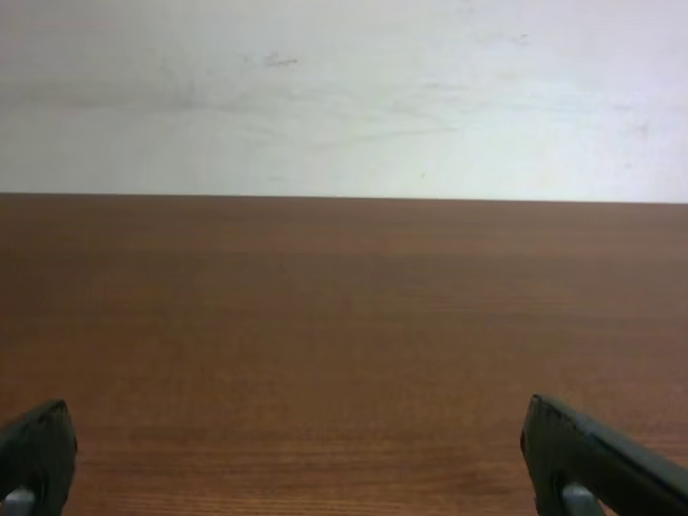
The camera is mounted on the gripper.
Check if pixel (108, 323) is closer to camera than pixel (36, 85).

yes

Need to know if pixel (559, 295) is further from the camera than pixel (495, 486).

yes

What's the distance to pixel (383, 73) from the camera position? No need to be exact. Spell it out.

fifty-six centimetres

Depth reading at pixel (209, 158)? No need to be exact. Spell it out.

fifty-nine centimetres

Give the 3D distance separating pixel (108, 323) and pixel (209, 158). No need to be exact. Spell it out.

twenty-nine centimetres

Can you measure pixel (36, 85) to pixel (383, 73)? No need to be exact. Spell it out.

forty-two centimetres

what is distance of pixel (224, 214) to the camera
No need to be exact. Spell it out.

fifty-seven centimetres

